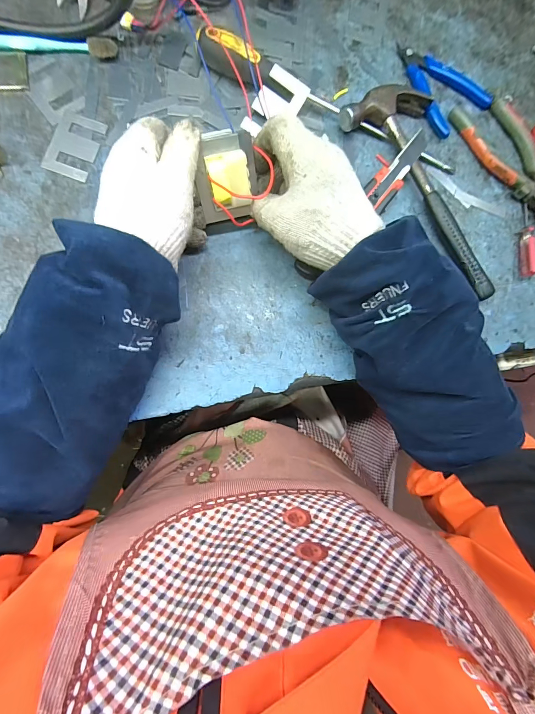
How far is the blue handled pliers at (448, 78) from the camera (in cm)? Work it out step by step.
Edges: (397, 50), (449, 130)
True span parallel to the image plane ~ 10.9 cm
Apparent span = sqrt((449 - 397)**2 + (130 - 50)**2) = 95 px
Focal length ~ 330 px
Distance from the camera = focal length * true span / apparent span = 330 * 10.9 / 95 = 37.9 cm
